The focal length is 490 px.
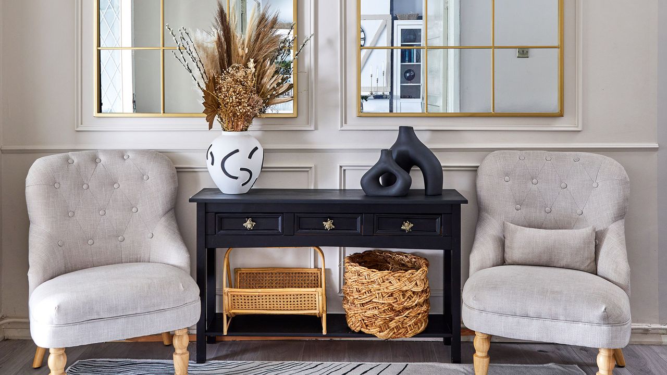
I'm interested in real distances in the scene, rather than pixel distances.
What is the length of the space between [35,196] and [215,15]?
1.16m

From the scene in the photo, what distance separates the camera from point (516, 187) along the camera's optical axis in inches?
90.0

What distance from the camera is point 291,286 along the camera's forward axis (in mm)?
2436

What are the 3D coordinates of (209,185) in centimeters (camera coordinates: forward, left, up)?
(248, 62, 1)

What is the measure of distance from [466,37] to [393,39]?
35 cm

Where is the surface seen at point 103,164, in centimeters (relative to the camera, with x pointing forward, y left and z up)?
(227, 106, 11)

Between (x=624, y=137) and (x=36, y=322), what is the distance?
2.65m

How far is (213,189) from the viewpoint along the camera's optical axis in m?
2.41

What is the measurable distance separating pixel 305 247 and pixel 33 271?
111cm

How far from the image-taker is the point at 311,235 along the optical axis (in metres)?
2.12

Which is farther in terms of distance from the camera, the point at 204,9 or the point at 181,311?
the point at 204,9

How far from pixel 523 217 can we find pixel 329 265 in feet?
3.15

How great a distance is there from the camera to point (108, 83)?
2441 mm

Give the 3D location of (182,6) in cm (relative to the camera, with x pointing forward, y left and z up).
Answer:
(241, 74, 88)

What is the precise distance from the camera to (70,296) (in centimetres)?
173

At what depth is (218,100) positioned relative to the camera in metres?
2.18

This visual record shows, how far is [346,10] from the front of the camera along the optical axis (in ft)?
7.90

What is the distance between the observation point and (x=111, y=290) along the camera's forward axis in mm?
1780

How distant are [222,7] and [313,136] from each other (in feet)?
2.40

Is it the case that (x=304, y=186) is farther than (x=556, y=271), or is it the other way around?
(x=304, y=186)

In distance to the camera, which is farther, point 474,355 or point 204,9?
point 204,9
